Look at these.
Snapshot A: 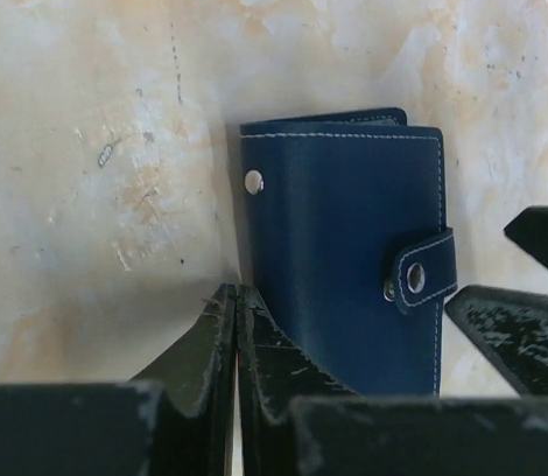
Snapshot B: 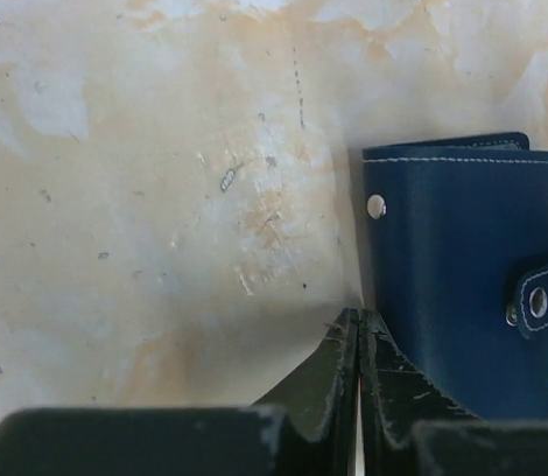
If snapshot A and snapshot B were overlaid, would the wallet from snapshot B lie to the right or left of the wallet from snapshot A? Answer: Right.
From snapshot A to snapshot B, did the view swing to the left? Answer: Yes.
